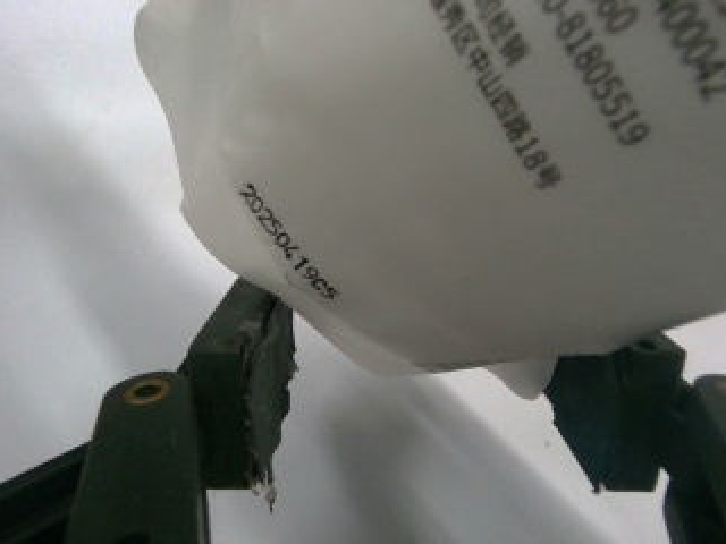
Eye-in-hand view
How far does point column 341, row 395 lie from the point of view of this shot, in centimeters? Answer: 13.2cm.
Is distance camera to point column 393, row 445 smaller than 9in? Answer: Yes.
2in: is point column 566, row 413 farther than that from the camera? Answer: Yes.
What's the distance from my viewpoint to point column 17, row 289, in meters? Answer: 0.142m.
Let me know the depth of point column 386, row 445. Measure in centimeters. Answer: 12.4cm.
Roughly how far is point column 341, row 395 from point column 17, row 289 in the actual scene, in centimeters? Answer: 9.8cm.
